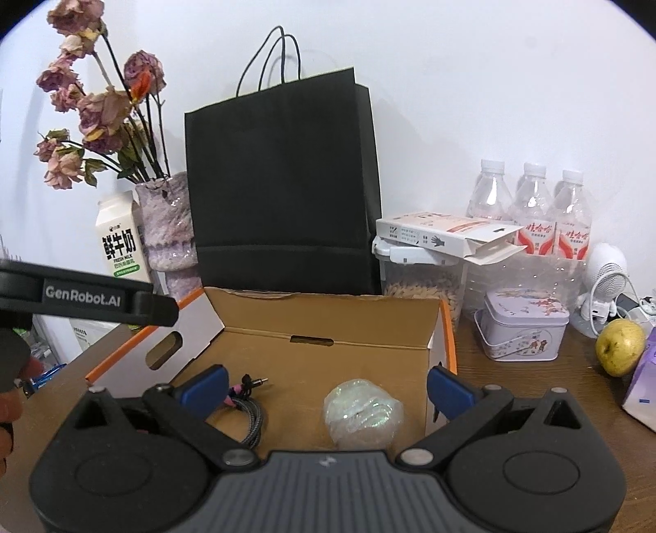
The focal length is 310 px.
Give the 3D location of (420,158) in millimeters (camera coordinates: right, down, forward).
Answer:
(125, -187, 370)

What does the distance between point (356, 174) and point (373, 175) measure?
61 mm

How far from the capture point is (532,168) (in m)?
0.300

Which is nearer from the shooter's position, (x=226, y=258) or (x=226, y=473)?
(x=226, y=473)

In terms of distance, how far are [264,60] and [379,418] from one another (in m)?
0.496

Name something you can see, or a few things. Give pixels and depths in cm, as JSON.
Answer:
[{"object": "table", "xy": [533, 377], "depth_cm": 27.6}, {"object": "small tin", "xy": [525, 332], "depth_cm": 28.9}]

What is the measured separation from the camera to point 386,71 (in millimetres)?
327

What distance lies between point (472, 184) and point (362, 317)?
0.237 meters

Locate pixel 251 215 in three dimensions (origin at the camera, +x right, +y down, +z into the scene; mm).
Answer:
(-95, -100, 358)

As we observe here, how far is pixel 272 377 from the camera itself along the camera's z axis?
33.3 cm

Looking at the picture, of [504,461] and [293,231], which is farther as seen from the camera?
[293,231]

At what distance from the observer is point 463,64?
0.947 ft

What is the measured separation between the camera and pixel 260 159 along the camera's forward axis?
324mm

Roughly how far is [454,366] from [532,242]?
0.759ft

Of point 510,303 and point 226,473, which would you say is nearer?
point 226,473

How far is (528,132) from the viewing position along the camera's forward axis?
0.991 feet

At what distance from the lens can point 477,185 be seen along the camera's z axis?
36.1cm

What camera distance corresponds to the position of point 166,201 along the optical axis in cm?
38.1
